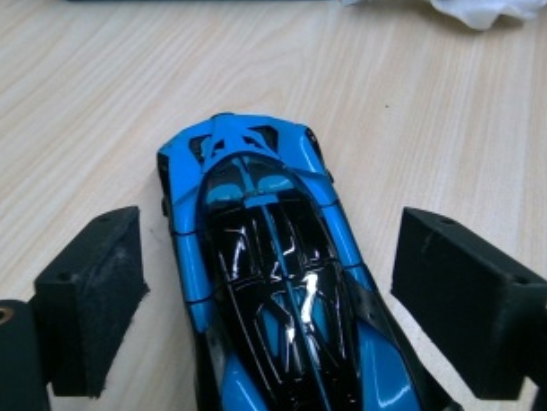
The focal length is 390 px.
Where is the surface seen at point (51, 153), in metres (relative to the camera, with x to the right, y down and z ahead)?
(-0.108, -0.025, 0.179)

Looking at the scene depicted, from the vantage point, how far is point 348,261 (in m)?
0.136

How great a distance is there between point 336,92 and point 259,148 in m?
0.081

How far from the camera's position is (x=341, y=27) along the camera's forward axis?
0.248m

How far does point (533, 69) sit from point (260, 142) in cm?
18.0

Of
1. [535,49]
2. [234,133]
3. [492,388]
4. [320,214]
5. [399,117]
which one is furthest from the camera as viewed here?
[535,49]

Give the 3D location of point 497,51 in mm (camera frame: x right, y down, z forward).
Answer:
(133, -92, 245)

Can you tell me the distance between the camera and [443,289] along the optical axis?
77mm

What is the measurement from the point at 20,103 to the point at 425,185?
0.689 feet

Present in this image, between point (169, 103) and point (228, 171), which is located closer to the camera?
point (228, 171)

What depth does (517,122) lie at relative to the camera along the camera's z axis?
0.213 metres

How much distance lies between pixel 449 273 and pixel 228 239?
0.069 m

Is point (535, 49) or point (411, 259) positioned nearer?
point (411, 259)

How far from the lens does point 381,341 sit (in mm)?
118

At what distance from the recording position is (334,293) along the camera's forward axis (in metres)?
0.121

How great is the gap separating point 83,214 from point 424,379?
14.2 cm

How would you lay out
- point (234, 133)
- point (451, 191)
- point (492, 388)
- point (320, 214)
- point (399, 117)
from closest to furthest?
point (492, 388)
point (320, 214)
point (234, 133)
point (451, 191)
point (399, 117)

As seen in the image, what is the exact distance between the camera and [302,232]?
131mm

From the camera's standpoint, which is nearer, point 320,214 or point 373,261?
point 320,214

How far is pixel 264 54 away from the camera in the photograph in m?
0.229

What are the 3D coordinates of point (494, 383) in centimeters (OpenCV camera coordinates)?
(3.6, 2.9, 6.7)

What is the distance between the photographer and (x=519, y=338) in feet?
0.214

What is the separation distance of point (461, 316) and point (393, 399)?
0.049m
